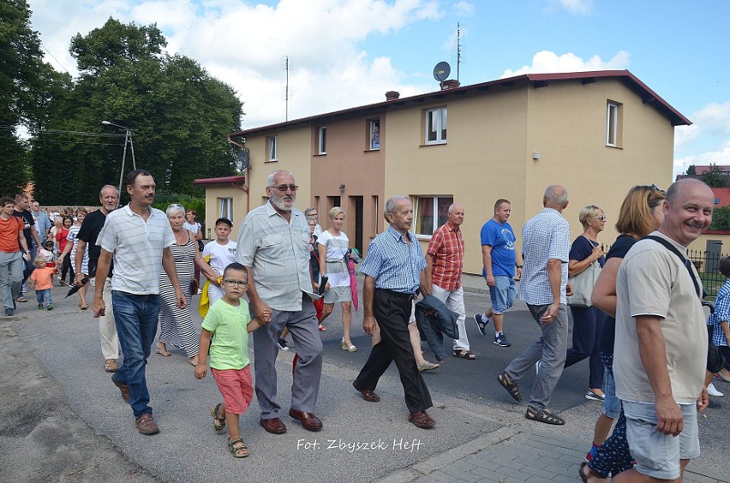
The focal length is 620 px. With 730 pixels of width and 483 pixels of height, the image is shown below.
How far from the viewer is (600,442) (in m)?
3.91

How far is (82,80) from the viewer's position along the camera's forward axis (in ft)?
148

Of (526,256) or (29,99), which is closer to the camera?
(526,256)

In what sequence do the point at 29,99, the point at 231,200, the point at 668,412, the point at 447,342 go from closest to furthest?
the point at 668,412
the point at 447,342
the point at 231,200
the point at 29,99

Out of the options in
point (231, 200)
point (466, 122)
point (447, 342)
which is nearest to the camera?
point (447, 342)

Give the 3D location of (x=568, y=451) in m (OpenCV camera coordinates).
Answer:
(1.42, 1.47, 4.30)

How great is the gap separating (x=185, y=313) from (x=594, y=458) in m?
4.83

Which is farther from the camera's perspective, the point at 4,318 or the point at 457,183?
the point at 457,183

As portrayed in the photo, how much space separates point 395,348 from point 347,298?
2955 millimetres

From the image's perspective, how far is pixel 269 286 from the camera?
470 centimetres

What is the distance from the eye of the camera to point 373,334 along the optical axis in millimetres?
5406

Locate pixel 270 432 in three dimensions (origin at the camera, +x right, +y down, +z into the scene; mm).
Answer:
(-718, 1451, 4680)

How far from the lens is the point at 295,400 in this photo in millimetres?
4859

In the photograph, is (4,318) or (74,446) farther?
(4,318)

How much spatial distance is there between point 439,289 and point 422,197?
46.0 ft

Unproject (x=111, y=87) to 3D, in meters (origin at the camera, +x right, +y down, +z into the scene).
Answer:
(-17.65, -10.72, 43.03)

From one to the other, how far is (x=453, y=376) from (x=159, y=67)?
4381cm

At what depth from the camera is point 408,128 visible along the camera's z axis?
69.5 feet

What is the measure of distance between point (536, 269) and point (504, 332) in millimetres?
4060

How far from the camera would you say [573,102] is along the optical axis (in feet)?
59.9

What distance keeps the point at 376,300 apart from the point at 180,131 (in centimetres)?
4314

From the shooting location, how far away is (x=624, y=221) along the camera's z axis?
3865 millimetres

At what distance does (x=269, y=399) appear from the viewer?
470 cm
